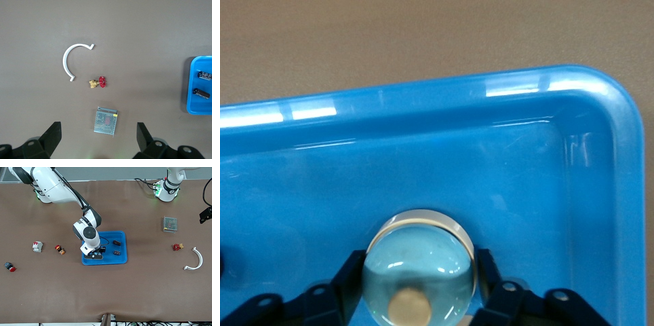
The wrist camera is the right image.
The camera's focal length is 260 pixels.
The point at [478, 294] lies at a distance from the blue bell at [420, 264] of about 0.064 meters.
Relative to the camera, the point at [478, 294] is deeper than the blue bell at [420, 264] by 0.043 meters.
The scene depth at the point at [495, 252] is 0.159 meters.
The point at [286, 269] appears at a camera distance of 0.165 meters.
Of the point at [396, 146] and the point at [291, 314], the one sitting further away is the point at [396, 146].
